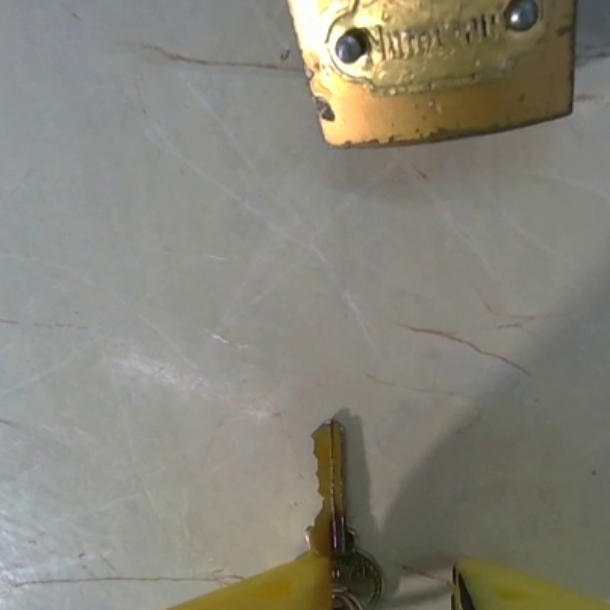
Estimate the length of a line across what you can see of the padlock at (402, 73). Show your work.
Actual size ≈ 2.9 cm
Opposite edges: (306, 73), (574, 73)
Apparent size = 574 - 306 = 268 px
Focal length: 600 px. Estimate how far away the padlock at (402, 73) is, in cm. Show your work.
Depth = focal length × actual size / apparent size = 600 × 2.9 / 268 = 6.5 cm
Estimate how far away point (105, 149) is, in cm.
8.4
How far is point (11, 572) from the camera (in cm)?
10.7
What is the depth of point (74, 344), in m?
0.093
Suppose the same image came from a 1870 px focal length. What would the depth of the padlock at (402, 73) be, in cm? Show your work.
Depth = focal length × actual size / apparent size = 1870 × 2.9 / 268 = 20.2 cm
